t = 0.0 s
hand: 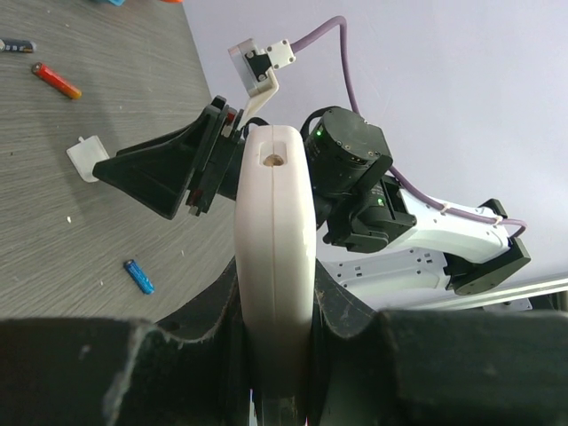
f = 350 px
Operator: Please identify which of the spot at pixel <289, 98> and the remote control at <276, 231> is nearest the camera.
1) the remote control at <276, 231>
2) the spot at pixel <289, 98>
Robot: 1) the remote control at <276, 231>
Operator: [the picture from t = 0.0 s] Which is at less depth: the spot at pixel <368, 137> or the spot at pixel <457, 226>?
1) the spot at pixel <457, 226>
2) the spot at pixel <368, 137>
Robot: 2) the spot at pixel <368, 137>
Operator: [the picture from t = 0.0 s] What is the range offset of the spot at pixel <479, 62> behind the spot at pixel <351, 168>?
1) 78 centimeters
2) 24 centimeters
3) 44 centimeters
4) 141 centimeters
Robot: 3) 44 centimeters
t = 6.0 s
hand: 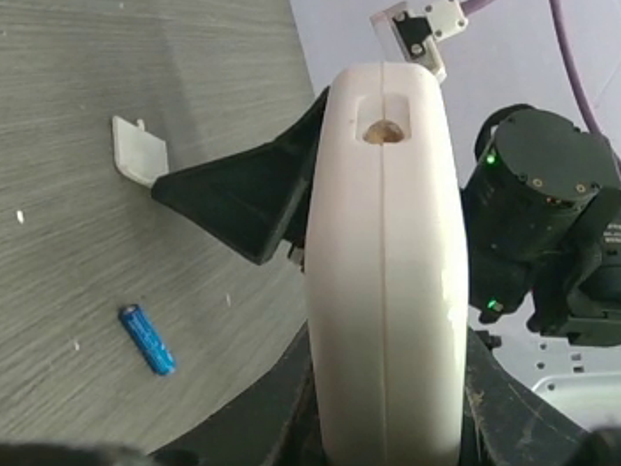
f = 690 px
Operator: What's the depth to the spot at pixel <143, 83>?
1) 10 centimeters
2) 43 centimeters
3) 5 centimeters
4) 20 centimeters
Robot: 2) 43 centimeters
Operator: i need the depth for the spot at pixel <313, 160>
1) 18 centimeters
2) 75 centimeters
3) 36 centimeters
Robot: 3) 36 centimeters
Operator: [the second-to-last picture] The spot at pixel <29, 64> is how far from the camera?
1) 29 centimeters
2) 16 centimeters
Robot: 1) 29 centimeters
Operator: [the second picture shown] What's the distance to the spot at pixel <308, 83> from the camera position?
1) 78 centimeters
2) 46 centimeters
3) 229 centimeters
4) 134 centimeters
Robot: 1) 78 centimeters
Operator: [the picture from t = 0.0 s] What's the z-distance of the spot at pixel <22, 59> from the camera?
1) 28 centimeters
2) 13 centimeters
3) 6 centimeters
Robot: 1) 28 centimeters
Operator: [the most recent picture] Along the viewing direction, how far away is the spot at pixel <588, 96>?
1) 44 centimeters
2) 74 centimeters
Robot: 2) 74 centimeters
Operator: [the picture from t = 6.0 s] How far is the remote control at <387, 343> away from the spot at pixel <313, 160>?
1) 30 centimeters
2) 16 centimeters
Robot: 1) 30 centimeters
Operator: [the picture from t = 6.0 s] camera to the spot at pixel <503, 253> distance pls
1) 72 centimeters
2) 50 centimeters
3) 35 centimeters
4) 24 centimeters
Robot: 3) 35 centimeters
